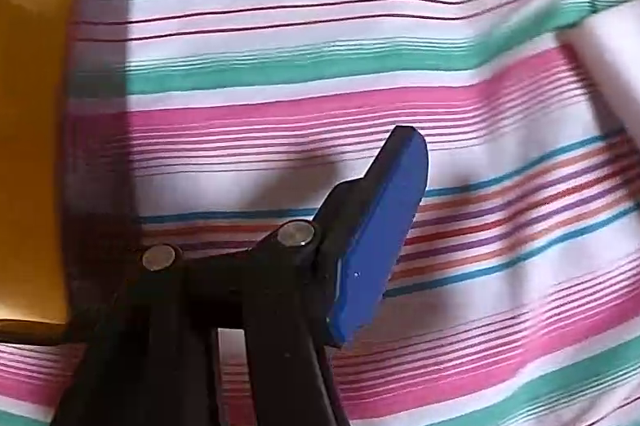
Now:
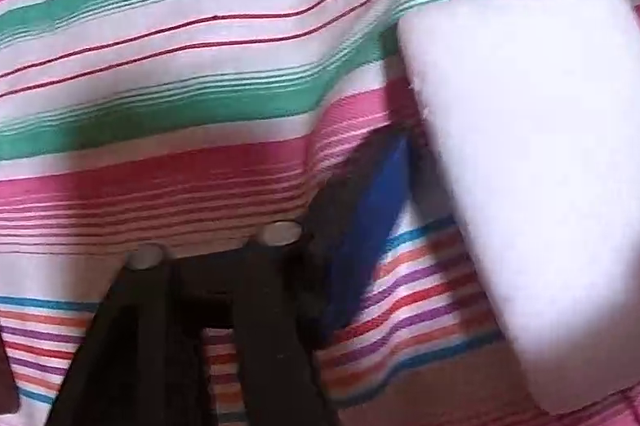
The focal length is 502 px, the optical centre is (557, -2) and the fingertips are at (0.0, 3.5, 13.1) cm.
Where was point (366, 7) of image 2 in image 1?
[516, 4]
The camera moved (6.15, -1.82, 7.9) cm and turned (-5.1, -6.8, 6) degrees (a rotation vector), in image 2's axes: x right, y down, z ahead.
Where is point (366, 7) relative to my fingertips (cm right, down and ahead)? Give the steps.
Same point in image 1: (516, 4)
Lens distortion: small
With the camera's turn undone = (516, 4) rotated by (5.1, 6.8, -6) degrees = (574, -40)
Shift in x = 574 - 366 = 208 px
Pixels from centre = 574 - 557 = 17 px
Depth = (focal length × move right - pixels from centre × move ahead) / shift = (502 × 6.15 - 17 × 7.9) / 208 = (3087.3 - 134.3) / 208 = 2953 / 208 = 14.2 cm
Right of the camera ≈ -5.7 cm
Down from the camera ≈ 0.3 cm
From the fingertips = (right, down, depth) - fingertips = (-5.7, 0.3, 14.2) - (0.0, 3.5, 13.1) = (-5.7, -3.2, 1.1) cm
Would the fingertips close on that exact spot? no
